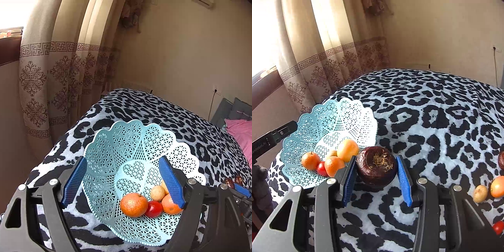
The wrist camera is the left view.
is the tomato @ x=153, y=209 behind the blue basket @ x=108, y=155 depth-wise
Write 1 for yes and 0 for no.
0
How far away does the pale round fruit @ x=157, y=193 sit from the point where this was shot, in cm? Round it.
17 cm
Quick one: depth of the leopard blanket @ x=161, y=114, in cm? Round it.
42 cm
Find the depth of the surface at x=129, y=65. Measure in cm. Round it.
152 cm
